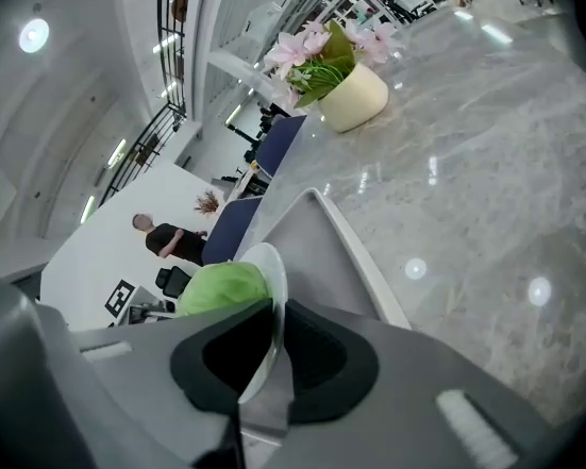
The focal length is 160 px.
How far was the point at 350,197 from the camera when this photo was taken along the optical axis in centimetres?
19.4

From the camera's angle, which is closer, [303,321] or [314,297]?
[303,321]

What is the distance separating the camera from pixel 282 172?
48.2 centimetres

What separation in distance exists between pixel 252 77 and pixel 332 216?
3145 millimetres

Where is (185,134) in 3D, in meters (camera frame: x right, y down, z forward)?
(-2.776, -2.598, 3.238)

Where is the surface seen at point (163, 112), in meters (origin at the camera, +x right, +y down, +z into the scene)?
(-3.625, -3.439, 2.999)

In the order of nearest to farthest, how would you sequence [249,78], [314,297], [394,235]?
1. [394,235]
2. [314,297]
3. [249,78]

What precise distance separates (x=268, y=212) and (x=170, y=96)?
5403 mm

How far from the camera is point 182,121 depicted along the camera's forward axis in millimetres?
3367

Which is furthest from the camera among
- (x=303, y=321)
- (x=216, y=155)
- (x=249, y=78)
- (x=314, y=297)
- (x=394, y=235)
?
(x=216, y=155)

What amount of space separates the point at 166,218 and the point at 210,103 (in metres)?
3.33

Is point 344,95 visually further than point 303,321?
Yes

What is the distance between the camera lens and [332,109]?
23.0cm

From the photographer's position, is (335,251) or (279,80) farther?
(279,80)

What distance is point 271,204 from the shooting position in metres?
0.42

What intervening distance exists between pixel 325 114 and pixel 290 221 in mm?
212

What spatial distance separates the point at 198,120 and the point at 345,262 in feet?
17.11

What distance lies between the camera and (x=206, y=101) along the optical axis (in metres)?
2.91

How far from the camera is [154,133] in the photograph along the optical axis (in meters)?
3.03

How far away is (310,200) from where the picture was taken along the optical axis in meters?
0.23

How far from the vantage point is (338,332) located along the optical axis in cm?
6.9

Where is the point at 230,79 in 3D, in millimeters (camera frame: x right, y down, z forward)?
(-1678, -4321, 3160)

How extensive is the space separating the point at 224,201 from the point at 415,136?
1376 millimetres
